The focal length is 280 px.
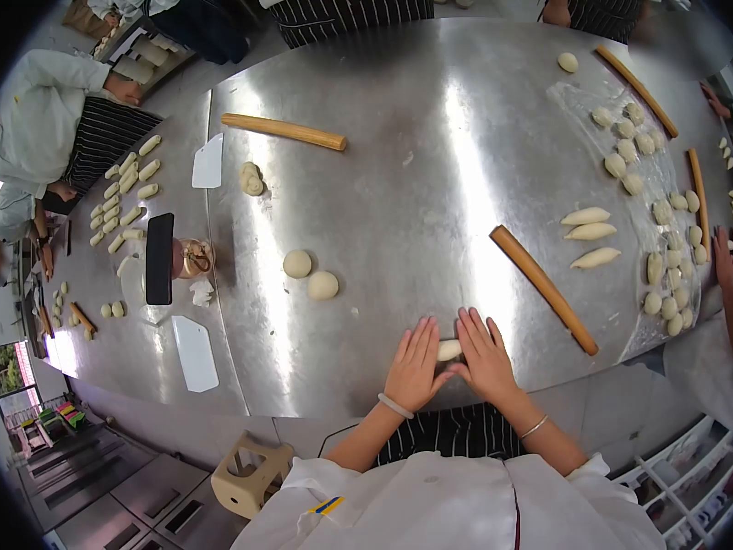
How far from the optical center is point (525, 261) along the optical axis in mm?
391

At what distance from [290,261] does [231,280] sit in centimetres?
15.4

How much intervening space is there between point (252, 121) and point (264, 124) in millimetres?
32

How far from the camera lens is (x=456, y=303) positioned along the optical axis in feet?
1.42

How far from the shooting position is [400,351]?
1.449 ft

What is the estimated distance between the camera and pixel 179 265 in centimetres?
42.3

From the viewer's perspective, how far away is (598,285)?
0.38 metres

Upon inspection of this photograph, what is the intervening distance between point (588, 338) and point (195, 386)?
0.83m

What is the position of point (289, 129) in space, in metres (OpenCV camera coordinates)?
(-0.141, -0.262, 0.445)

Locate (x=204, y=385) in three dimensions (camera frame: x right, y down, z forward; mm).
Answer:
(-374, 249, 530)

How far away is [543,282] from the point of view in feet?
1.27

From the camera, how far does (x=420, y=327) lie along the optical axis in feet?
1.44

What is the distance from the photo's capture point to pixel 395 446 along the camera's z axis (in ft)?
1.53

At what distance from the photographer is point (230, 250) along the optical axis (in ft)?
1.65

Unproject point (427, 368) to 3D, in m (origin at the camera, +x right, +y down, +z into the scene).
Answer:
(0.092, 0.144, 0.408)

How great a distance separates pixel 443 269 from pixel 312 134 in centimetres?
32.0
